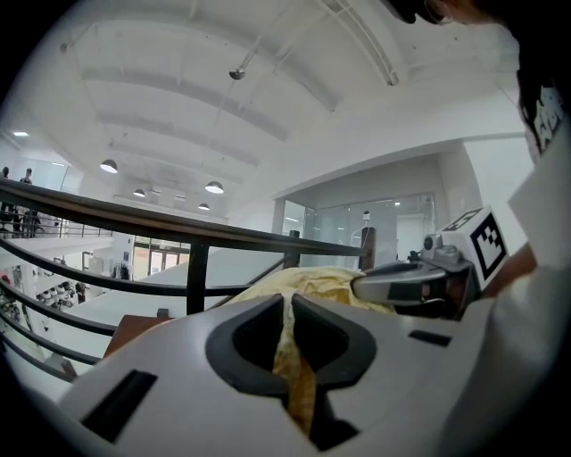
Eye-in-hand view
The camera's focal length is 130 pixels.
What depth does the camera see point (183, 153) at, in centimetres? The depth is 368.8 centimetres.
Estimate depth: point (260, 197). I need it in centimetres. It's 411.2 centimetres away.
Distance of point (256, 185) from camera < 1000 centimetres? Yes
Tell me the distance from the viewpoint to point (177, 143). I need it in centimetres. Around 318.0 centimetres.
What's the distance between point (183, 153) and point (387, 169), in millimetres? Estimated: 6337 millimetres.
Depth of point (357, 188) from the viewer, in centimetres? It's roughly 351.9 centimetres from the lens.
